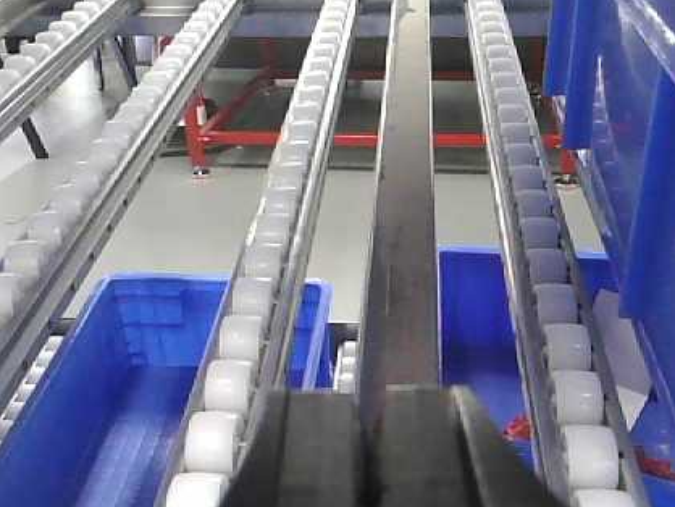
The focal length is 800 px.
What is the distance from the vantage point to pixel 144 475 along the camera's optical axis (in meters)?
1.013

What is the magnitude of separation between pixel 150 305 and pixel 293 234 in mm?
638

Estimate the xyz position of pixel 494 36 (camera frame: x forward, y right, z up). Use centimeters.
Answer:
(88.7, 17.7, 24.5)

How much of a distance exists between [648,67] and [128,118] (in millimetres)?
464

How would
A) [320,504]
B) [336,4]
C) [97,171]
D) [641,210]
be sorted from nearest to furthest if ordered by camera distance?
1. [320,504]
2. [641,210]
3. [97,171]
4. [336,4]

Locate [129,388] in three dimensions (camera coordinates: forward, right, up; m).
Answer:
(1.148, -0.293, -0.191)

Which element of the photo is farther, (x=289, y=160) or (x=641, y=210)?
(x=289, y=160)

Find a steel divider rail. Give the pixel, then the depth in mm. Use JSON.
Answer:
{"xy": [401, 171], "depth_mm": 548}

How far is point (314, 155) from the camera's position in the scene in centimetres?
66.6

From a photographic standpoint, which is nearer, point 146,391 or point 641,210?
point 641,210

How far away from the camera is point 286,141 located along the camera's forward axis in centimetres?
68.3

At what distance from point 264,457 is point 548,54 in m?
0.621

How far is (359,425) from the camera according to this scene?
0.342 feet

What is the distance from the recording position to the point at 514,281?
20.00 inches

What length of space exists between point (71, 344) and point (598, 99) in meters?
0.735

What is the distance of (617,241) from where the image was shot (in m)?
0.470

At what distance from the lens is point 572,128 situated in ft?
1.817

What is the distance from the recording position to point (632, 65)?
43.5 cm
